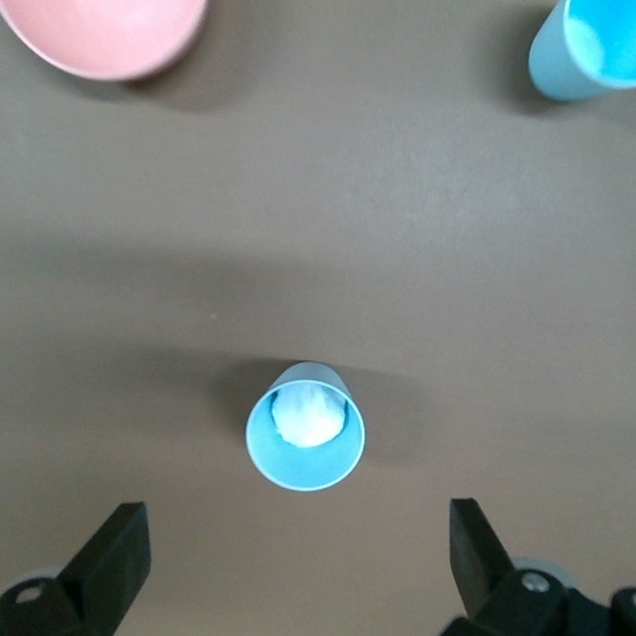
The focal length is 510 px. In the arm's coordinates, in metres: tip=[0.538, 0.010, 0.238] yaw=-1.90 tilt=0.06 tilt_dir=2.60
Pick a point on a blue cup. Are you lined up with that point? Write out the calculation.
Blue cup: pixel (594, 47)
Where the gripper would land: (321, 342)
Gap right in the picture ≈ 0.193 m
Gap up in the picture ≈ 0.211 m
Picture right, in the arm's axes = (cos(yaw), sin(yaw)) = (cos(-1.90), sin(-1.90)) = (-0.323, -0.946)
Picture up, in the arm's axes = (-sin(yaw), cos(yaw)) = (0.946, -0.323)
Move = gap right × picture right + gap up × picture up = 0.193 × (-0.323, -0.946) + 0.211 × (0.946, -0.323) = (0.137, -0.251) m
Target = tip + move = (0.538, 0.010) + (0.137, -0.251) = (0.675, -0.241) m
Length of the move = √(0.137² + (-0.251)²) = 0.286 m
Lined up (within 0.02 m)? 0.286 ≥ 0.02, so no
